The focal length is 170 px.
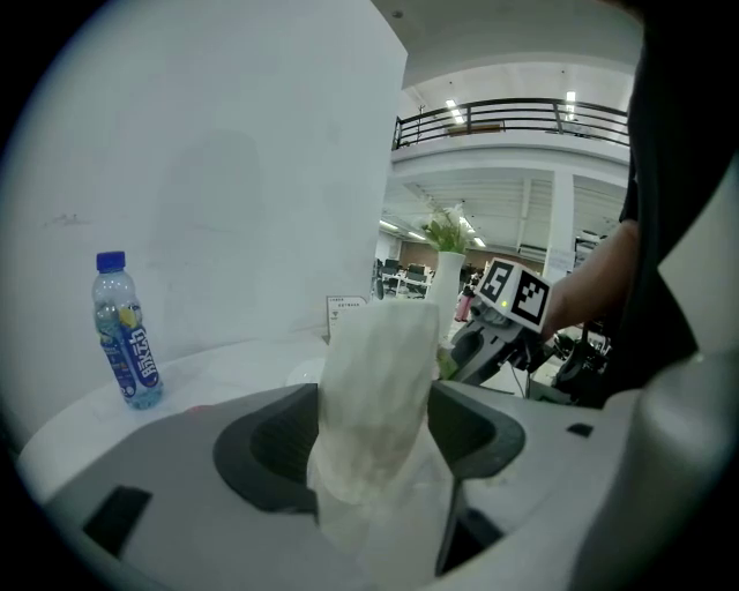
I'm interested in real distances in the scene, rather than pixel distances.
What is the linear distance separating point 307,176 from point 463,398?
49.4 centimetres

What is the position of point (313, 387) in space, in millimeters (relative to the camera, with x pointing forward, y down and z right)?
(101, 58, -37)

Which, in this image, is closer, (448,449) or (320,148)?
(448,449)

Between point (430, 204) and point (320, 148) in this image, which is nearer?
point (320, 148)

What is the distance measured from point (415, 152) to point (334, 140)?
8.825ft

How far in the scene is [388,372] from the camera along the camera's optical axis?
0.326ft

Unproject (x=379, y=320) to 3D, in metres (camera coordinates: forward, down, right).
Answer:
(0.102, 0.014, 0.004)

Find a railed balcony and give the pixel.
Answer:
(508, 117)

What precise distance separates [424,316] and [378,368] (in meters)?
0.042

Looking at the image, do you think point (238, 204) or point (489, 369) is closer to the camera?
point (489, 369)

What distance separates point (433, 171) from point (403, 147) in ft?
3.077

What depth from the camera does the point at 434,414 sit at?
9.6cm

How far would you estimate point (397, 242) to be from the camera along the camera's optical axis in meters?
4.705

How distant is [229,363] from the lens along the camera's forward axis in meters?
0.269

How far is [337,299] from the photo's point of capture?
0.437 metres

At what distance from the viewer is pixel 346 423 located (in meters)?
0.098

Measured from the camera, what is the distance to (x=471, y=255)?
493.4cm

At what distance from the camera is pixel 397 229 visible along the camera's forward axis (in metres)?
4.308
